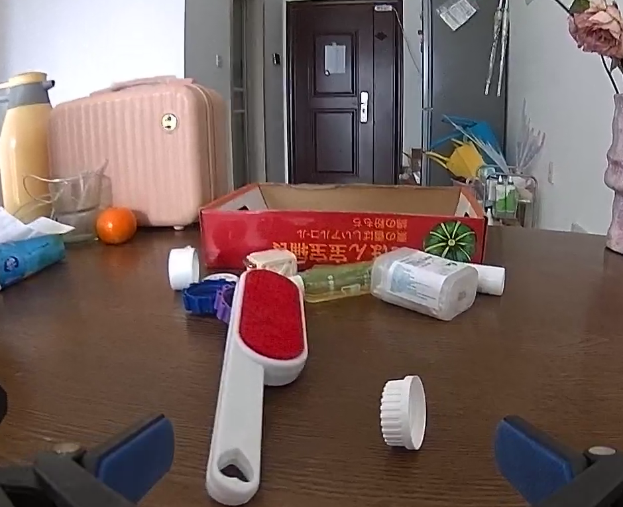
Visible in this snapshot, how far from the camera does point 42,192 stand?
2.740 feet

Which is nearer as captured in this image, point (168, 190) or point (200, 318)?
point (200, 318)

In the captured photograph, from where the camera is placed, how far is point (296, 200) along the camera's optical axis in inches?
30.82

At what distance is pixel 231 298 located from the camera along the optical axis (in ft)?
1.392

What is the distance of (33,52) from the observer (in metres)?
3.024

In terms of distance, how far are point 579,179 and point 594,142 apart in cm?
19.2

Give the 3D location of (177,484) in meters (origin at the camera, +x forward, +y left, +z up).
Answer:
(0.234, 0.072, -0.120)

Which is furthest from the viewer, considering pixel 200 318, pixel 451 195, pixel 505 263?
pixel 451 195

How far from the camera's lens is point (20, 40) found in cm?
301.9

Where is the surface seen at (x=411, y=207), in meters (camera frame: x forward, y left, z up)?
(0.751, -0.153, 0.072)

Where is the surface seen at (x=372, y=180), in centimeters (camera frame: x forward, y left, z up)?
(508.0, -62.2, 76.5)

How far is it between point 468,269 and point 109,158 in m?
0.608

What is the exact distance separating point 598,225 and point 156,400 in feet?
4.674

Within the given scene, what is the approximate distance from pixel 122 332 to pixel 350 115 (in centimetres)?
475.4

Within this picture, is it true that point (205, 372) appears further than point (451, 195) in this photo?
No

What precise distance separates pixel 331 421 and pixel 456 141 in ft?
9.211

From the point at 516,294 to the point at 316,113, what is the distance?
15.479ft

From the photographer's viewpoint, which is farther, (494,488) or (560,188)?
(560,188)

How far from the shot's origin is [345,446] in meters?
0.266

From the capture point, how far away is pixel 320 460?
0.831 feet

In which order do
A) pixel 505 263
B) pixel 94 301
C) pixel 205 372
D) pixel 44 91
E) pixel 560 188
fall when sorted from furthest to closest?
pixel 560 188 > pixel 44 91 > pixel 505 263 > pixel 94 301 > pixel 205 372

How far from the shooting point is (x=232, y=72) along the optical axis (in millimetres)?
3700

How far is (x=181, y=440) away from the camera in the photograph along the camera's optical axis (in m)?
0.271
